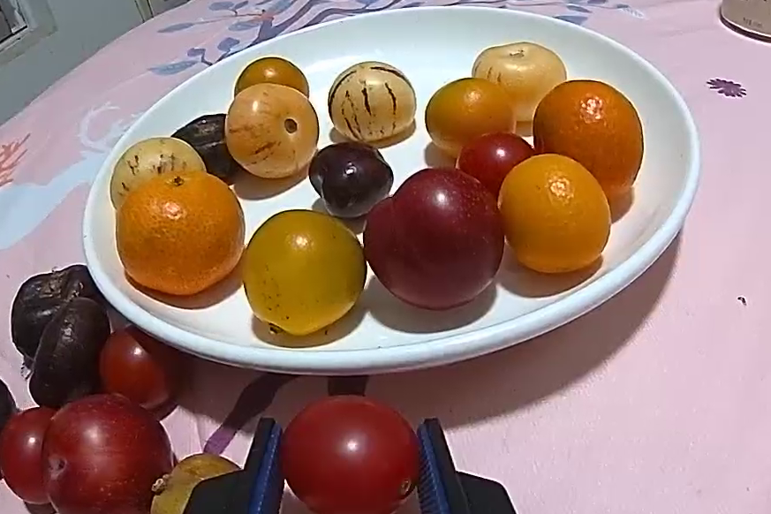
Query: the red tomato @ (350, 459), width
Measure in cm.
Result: 2.9
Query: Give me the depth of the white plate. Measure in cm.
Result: 28.8
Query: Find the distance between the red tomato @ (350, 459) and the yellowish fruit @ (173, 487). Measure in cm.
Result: 5.1
